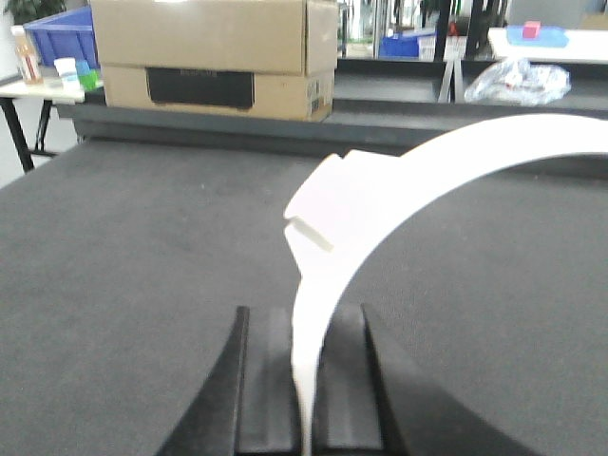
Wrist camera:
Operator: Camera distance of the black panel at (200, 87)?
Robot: About 96.5 cm
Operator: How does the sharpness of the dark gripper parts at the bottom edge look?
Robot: The dark gripper parts at the bottom look blurry and out of focus.
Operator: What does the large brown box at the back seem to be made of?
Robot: Cardboard
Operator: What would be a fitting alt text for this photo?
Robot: A curved white strip with a blocky white piece on it stands out in front of a dark, speckled surface, with a brown box and other items behind.
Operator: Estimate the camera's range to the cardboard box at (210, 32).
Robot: About 91.2 cm
